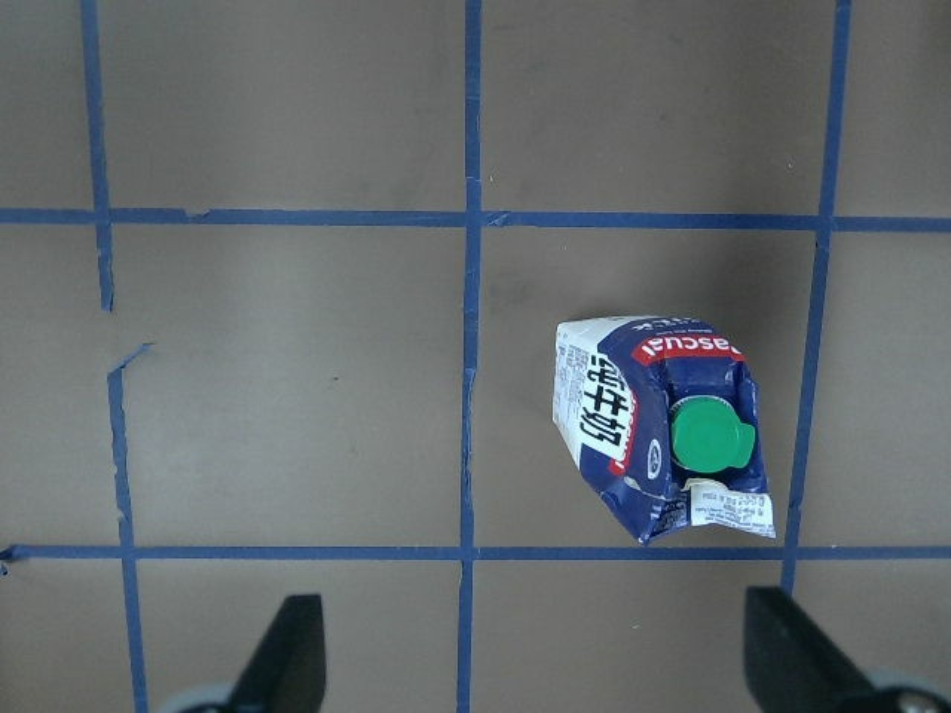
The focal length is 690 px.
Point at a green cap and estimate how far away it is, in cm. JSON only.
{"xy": [711, 438], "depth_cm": 29.0}
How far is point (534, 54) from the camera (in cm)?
44.2
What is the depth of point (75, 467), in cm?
48.4
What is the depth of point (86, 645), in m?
0.509
